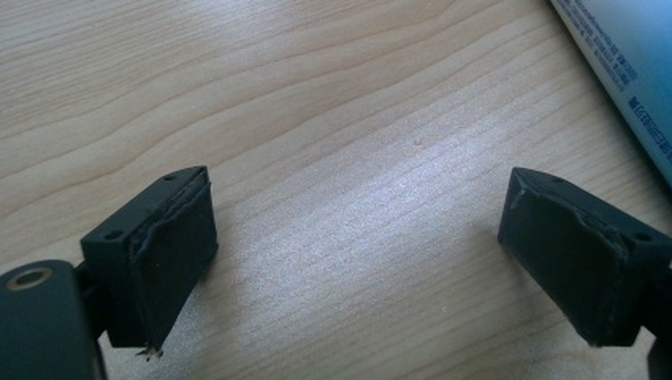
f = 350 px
From the camera's point of view, is pixel (417, 187) more than 5.9 cm away?
yes
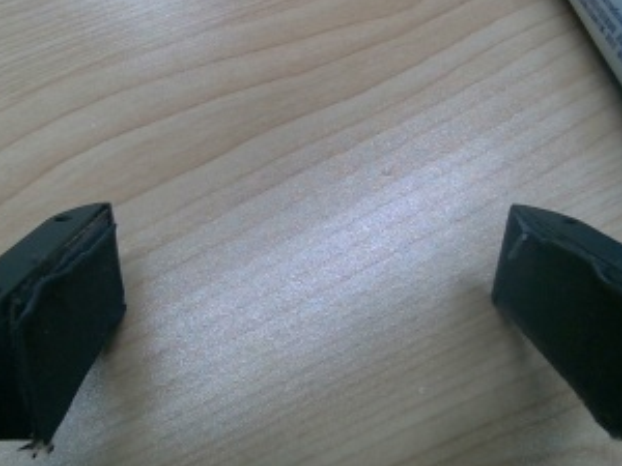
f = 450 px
From the camera's point of view, is pixel (102, 419) more than 20 cm away?
no
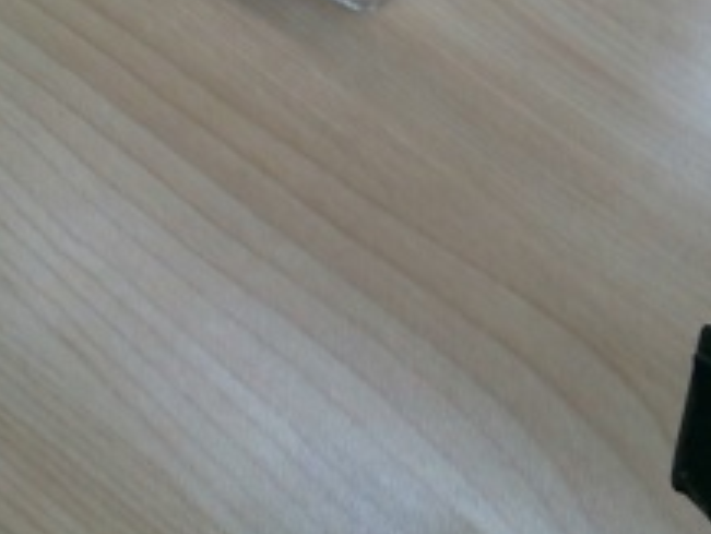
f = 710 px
From the camera's point of view, is pixel (339, 83) more than 40 cm away?
no
